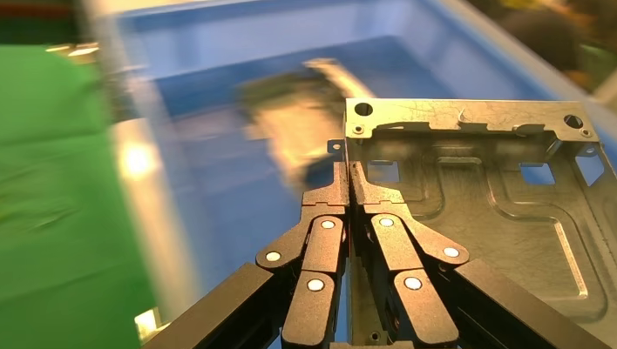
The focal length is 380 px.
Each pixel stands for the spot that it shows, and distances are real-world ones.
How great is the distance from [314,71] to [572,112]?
0.978ft

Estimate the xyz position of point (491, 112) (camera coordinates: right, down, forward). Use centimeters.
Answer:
(9.4, -3.2, 18.9)

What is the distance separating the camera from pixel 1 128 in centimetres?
62.5

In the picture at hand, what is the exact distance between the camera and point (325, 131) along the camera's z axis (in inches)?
15.20

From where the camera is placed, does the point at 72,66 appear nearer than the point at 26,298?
No

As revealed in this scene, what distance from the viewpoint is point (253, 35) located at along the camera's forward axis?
16.24 inches

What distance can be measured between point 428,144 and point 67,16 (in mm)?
2653

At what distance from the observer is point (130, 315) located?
488mm

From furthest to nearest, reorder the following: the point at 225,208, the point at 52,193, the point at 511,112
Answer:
the point at 52,193
the point at 225,208
the point at 511,112

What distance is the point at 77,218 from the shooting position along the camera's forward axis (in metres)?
0.560

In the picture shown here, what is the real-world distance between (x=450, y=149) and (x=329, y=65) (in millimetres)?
281

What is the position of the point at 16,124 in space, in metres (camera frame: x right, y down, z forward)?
(-0.474, -0.081, 0.637)

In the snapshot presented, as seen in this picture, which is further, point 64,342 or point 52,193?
point 52,193

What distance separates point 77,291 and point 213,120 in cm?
30.2

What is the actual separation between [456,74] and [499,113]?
0.308 m

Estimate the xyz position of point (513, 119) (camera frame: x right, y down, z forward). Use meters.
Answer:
(0.104, -0.028, 0.186)

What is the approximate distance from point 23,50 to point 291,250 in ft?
2.917

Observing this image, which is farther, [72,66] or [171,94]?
[72,66]

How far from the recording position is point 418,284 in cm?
8.6

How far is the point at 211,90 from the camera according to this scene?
40.4 centimetres

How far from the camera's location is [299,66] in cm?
44.9

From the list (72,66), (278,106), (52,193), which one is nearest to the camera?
(278,106)

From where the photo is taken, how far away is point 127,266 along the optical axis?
1.743 feet
